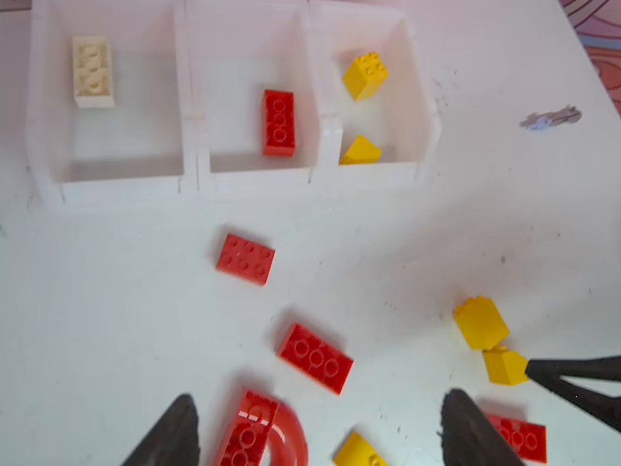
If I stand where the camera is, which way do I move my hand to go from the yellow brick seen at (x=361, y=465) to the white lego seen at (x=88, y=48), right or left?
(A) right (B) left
B
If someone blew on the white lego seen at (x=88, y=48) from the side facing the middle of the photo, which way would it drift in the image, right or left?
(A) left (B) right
A
